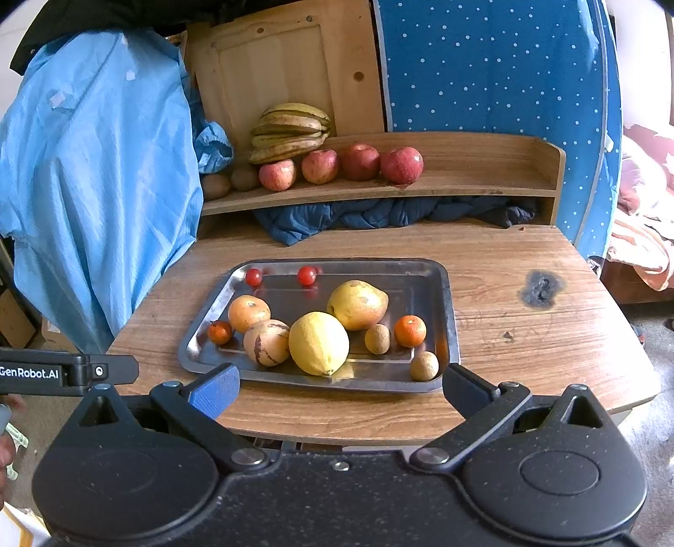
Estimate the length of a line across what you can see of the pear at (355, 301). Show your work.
Physical size ≈ 5.5 cm
Edges: (338, 286), (378, 322)
Size in the image = √((378 - 338)² + (322 - 286)²) = 54 px
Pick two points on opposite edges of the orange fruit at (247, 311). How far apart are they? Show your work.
Physical size ≈ 4.7 cm
Edges: (228, 322), (264, 302)
Size in the image = √((264 - 228)² + (322 - 302)²) = 41 px
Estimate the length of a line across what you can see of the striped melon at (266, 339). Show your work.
Physical size ≈ 4.7 cm
Edges: (266, 319), (266, 366)
Size in the image = 366 - 319 = 47 px
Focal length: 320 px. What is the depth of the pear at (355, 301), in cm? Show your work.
Depth = focal length · physical size / size in the image = 320 · 5.5 / 54 = 32.6 cm
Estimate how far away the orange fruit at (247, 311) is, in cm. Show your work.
Depth = focal length · physical size / size in the image = 320 · 4.7 / 41 = 36.7 cm
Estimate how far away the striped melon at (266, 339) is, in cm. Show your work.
Depth = focal length · physical size / size in the image = 320 · 4.7 / 47 = 32.0 cm
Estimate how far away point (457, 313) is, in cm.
34.1
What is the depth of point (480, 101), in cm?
45.0
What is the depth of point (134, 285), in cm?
43.3
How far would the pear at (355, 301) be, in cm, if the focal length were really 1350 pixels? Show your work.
Depth = focal length · physical size / size in the image = 1350 · 5.5 / 54 = 137.5 cm
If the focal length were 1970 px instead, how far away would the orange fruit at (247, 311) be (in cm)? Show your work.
Depth = focal length · physical size / size in the image = 1970 · 4.7 / 41 = 225.8 cm
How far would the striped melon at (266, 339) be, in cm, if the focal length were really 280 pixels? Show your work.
Depth = focal length · physical size / size in the image = 280 · 4.7 / 47 = 28.0 cm
